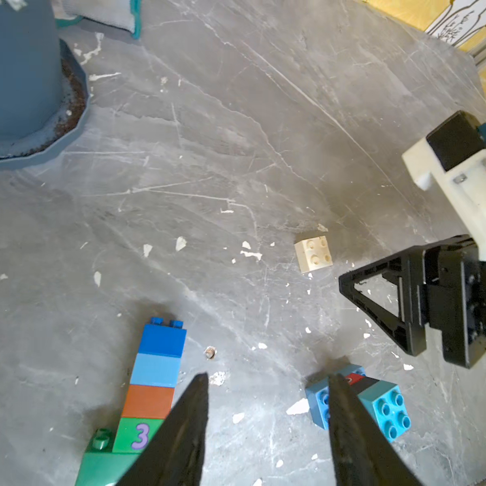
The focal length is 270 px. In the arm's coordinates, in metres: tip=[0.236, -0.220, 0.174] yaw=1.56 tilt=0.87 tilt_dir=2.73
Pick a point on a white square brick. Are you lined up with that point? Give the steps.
White square brick: pixel (314, 253)
Spot straight below the gripper: (186, 353)
Gap right in the picture ≈ 0.123 m
Gap up in the picture ≈ 0.090 m
Picture right, in the arm's axes = (cos(yaw), sin(yaw)) = (cos(1.56), sin(1.56)) = (0.011, 1.000)
Picture up, in the arm's axes = (-sin(yaw), cos(yaw)) = (-1.000, 0.011)
Move = gap right × picture right + gap up × picture up = 0.123 × (0.011, 1.000) + 0.090 × (-1.000, 0.011) = (-0.089, 0.124) m
Target = tip + move = (0.236, -0.220) + (-0.089, 0.124) = (0.147, -0.096) m
Distance to move = √((-0.089)² + 0.124²) = 0.153 m
Lined up (within 0.02 m)? 0.153 ≥ 0.02, so no
